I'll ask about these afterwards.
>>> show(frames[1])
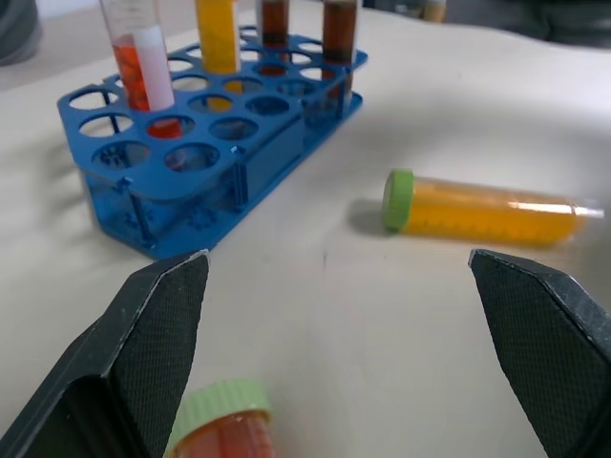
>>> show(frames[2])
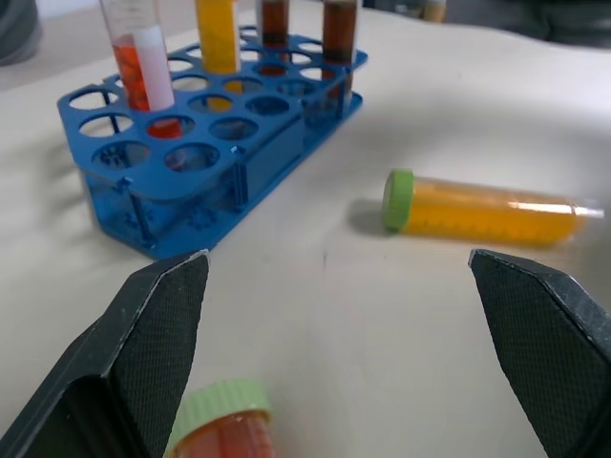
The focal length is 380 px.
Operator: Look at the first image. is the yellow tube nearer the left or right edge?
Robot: Right.
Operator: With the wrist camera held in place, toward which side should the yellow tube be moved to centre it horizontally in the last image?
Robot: Left.
